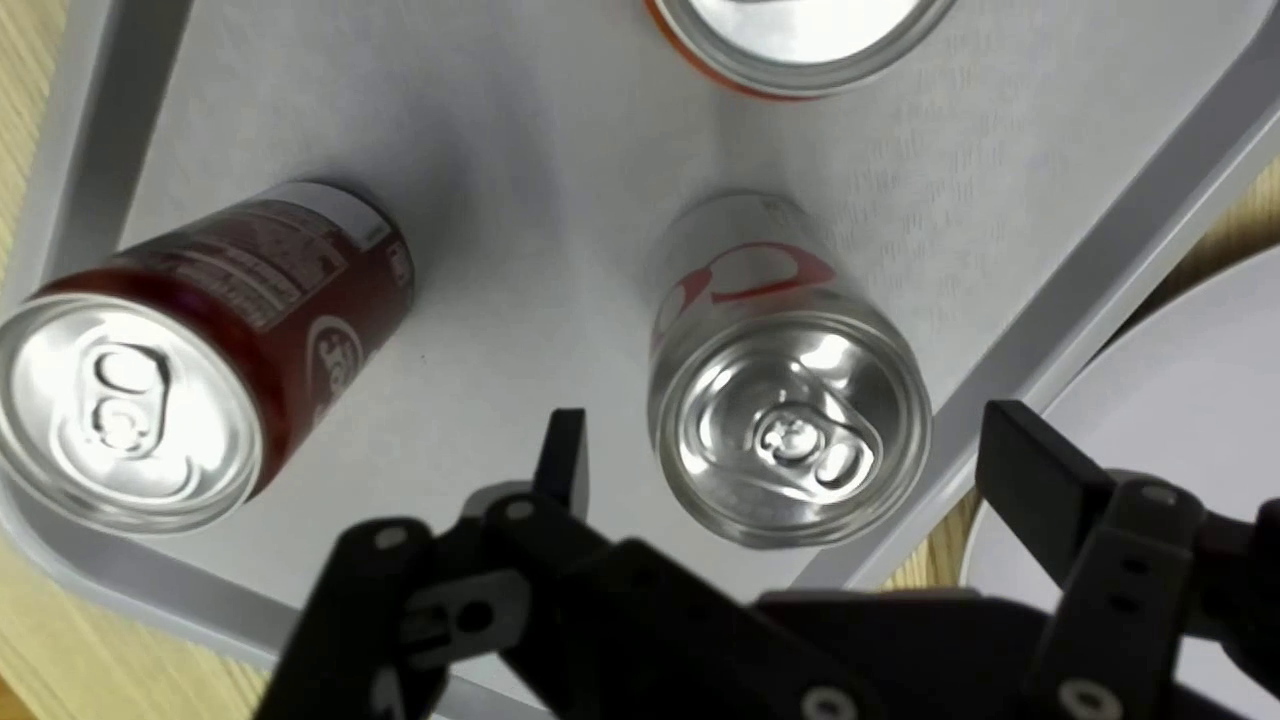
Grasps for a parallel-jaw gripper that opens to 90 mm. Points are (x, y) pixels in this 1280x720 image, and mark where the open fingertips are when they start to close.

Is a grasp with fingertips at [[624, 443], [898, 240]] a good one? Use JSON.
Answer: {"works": true}

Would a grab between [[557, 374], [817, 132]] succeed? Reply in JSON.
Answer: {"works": false, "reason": "slips"}

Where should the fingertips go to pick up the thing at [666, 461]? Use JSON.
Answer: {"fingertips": [[615, 421], [936, 316]]}

